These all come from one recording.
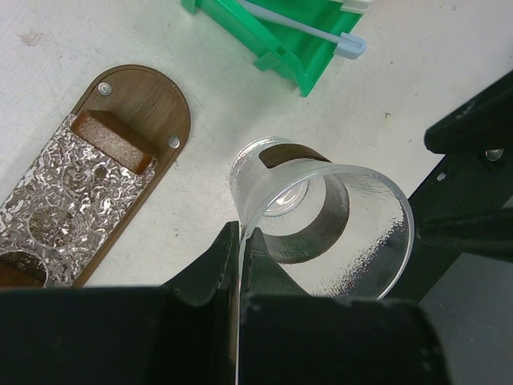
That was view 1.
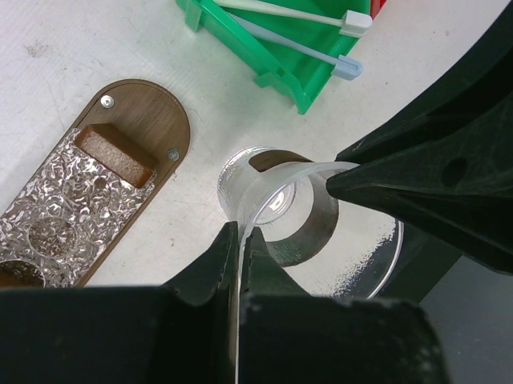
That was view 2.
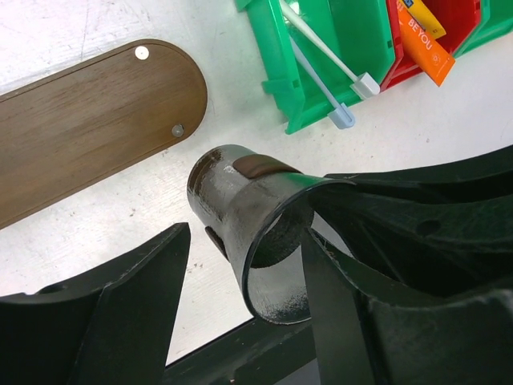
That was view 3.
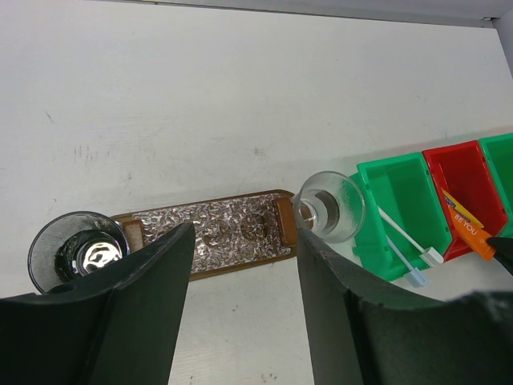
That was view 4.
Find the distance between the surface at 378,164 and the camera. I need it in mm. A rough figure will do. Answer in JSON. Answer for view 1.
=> {"result_mm": 404}
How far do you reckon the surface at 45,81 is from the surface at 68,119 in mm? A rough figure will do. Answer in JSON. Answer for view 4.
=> {"result_mm": 65}
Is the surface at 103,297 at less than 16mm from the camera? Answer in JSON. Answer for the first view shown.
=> {"result": false}
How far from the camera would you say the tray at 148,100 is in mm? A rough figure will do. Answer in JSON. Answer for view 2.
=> {"result_mm": 303}
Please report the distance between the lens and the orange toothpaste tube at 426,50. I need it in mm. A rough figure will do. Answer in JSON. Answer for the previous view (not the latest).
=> {"result_mm": 359}
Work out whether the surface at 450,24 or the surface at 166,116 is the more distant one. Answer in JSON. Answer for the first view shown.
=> {"result": "surface at 450,24"}
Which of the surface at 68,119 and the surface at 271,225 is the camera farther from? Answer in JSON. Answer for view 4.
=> {"result": "surface at 68,119"}
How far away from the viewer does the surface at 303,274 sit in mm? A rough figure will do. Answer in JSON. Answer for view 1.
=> {"result_mm": 178}
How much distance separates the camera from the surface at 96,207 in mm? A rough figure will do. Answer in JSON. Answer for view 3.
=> {"result_mm": 339}
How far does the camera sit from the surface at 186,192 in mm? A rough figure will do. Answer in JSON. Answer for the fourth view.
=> {"result_mm": 452}
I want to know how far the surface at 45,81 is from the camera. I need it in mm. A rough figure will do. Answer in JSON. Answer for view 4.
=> {"result_mm": 433}
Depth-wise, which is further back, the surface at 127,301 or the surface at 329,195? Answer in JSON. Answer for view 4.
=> {"result": "surface at 329,195"}
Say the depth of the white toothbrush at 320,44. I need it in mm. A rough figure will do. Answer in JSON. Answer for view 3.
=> {"result_mm": 335}
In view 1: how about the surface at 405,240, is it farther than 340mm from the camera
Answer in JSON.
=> {"result": false}
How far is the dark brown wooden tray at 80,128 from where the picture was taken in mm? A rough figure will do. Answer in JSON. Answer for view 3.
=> {"result_mm": 291}
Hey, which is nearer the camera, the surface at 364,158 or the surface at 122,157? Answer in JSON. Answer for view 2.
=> {"result": "surface at 364,158"}
